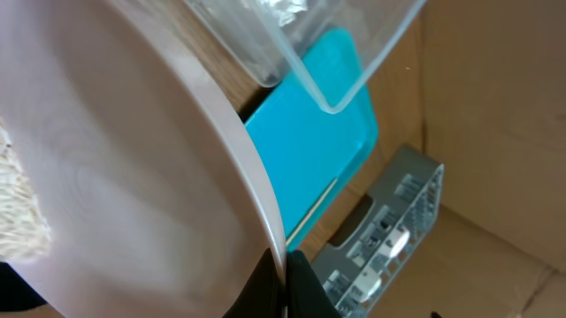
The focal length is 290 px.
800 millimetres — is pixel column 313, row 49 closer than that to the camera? Yes.
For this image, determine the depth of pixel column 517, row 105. 49.4 centimetres.
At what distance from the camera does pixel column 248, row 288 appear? 6.6 centimetres.
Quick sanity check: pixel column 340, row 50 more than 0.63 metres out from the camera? No.
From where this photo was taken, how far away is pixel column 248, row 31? 26.7 centimetres.
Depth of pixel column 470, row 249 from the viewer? 105.1 centimetres.
